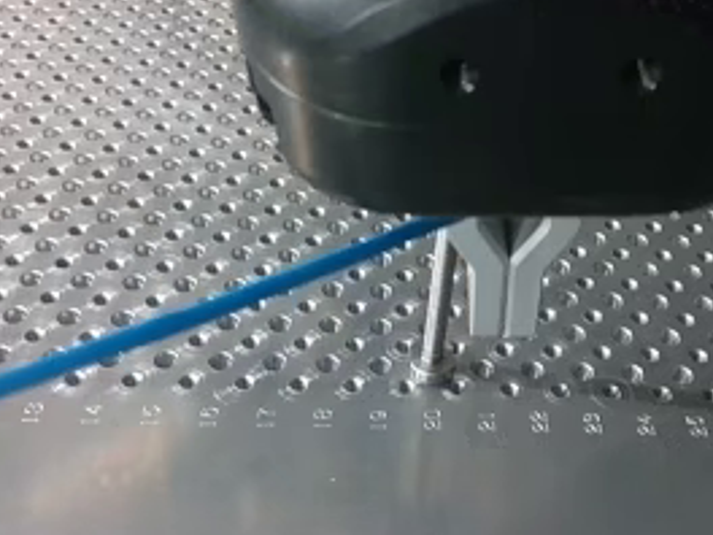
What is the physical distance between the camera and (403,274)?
14.02 inches

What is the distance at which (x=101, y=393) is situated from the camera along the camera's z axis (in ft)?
1.005

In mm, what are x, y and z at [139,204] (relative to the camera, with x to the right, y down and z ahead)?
(-98, -29, 385)

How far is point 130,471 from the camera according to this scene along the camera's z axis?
0.283 meters

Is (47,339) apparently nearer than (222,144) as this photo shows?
Yes

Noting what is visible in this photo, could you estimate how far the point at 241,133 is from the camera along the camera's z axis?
428 millimetres

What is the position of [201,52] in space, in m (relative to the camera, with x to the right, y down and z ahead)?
(-0.087, -0.122, 0.481)

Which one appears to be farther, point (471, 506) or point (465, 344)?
point (465, 344)

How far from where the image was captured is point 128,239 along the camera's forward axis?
14.41 inches

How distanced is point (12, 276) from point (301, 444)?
0.144 m

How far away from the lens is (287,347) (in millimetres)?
323

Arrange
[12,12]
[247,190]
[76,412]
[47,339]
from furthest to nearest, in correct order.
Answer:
1. [12,12]
2. [247,190]
3. [47,339]
4. [76,412]

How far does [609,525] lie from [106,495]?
0.166m

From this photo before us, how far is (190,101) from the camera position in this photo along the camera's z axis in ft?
1.457

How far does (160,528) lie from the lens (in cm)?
26.8

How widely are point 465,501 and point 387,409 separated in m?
0.046

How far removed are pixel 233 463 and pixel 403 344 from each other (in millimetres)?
81
